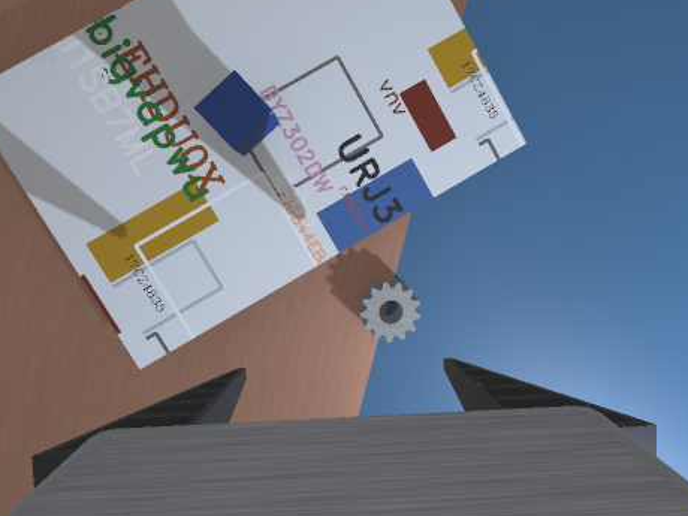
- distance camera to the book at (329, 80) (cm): 16.5
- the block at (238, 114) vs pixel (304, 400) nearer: block at (238, 114)
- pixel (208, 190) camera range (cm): 16.9
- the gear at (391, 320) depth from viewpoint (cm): 19.1
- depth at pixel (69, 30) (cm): 17.1
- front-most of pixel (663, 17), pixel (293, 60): pixel (293, 60)
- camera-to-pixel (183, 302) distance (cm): 17.6
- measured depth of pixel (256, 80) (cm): 16.3
